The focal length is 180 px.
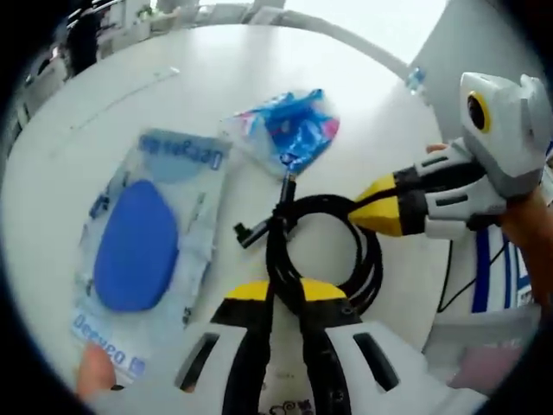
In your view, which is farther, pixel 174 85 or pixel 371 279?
pixel 174 85

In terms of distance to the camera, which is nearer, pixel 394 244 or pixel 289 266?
pixel 289 266

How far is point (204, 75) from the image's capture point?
246 mm

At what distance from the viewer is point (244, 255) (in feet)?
0.439

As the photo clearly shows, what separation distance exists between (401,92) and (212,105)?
884 mm

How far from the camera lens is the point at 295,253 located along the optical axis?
145 mm

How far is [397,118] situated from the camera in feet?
1.250

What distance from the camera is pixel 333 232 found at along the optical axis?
164 millimetres

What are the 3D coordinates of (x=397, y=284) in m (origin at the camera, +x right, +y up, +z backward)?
(0.122, -0.086, -0.155)

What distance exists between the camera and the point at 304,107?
0.201 meters

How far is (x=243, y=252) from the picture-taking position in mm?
134

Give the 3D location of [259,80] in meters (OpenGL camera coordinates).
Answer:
(-0.042, 0.216, -0.270)

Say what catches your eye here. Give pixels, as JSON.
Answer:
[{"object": "black coiled cable", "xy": [324, 247]}, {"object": "white table", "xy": [130, 104]}]

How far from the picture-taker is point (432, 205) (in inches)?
3.71

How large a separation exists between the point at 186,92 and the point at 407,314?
41.0 centimetres

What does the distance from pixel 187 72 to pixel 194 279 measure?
13.86 inches

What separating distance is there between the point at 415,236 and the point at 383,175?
3.80 inches

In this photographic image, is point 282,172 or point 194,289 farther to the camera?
point 282,172
